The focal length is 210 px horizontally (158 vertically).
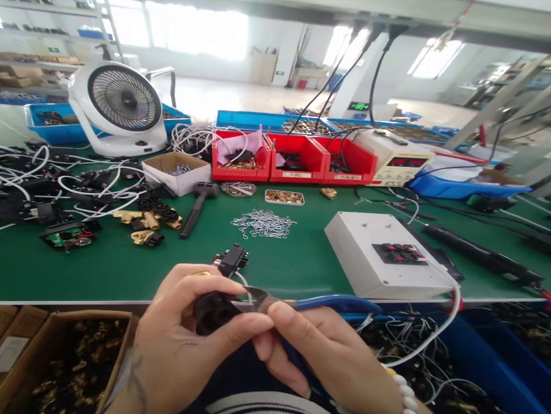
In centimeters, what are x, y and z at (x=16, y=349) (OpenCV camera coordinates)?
(-78.7, 57.8, 44.8)

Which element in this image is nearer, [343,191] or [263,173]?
[263,173]

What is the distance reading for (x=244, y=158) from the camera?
2.172 feet

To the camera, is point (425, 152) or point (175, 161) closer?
point (175, 161)

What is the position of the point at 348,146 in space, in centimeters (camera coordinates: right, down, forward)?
(23.6, -26.7, 79.0)

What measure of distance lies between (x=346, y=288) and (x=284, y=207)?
0.913 feet

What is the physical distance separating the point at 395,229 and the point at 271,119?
1005mm

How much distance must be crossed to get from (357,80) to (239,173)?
4.303 metres

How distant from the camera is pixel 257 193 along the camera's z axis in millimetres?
579

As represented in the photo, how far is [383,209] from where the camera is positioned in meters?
0.626

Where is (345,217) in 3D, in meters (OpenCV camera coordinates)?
(0.133, 0.031, 0.444)

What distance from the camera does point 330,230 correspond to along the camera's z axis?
47.3cm

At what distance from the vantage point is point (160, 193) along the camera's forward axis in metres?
0.464

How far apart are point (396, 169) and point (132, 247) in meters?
0.755

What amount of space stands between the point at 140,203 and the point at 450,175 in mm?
846

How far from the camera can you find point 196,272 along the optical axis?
0.154 m

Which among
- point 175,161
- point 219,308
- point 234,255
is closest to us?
point 219,308

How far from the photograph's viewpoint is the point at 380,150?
2.295ft

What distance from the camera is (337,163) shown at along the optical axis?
79.4 centimetres

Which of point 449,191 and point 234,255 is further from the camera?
point 449,191

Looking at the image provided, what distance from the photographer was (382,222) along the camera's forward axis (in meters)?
0.448

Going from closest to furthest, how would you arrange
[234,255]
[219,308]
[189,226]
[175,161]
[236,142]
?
[219,308], [234,255], [189,226], [175,161], [236,142]

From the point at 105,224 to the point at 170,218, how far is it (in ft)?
0.422
